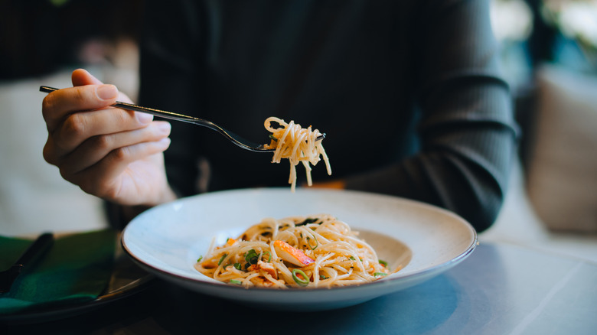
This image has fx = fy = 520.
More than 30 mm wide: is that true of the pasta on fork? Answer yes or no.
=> Yes
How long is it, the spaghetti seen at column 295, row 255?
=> About 136 mm
